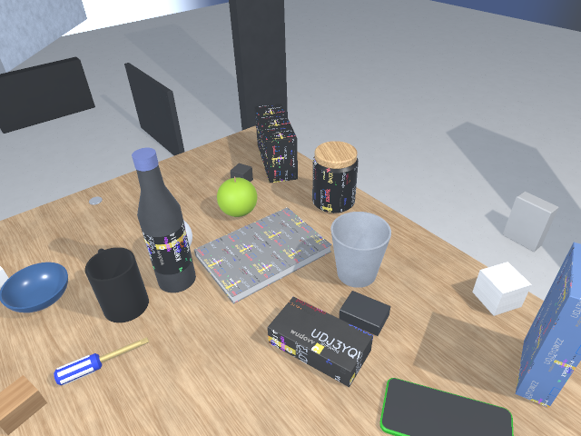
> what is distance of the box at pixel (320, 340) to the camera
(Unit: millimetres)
Around 570 millimetres.
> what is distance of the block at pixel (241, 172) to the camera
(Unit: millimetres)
Around 892 millimetres.
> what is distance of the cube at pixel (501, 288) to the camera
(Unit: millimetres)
Around 613 millimetres.
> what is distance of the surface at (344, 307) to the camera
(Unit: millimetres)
Around 628 millimetres.
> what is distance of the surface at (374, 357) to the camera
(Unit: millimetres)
Around 589 millimetres.
